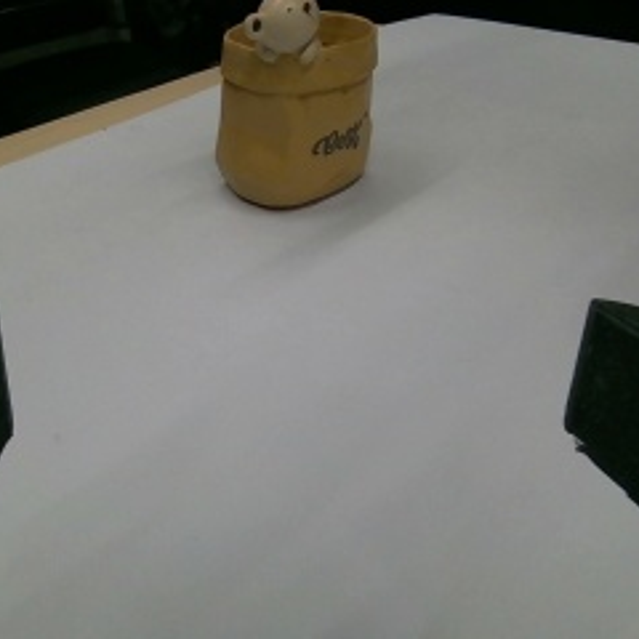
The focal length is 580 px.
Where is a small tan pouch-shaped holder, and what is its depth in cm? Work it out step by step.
Position in the image: (296, 121)
Edges: (221, 100), (368, 109)
Apparent span = sqrt((368 - 221)^2 + (109 - 100)^2) = 147 px
Physical span ≈ 7.3 cm
Distance from the camera = focal length * physical span / apparent span = 580 * 7.3 / 147 = 28.8 cm
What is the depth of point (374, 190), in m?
0.32
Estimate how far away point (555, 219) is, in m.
0.28
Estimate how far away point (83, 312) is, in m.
0.25
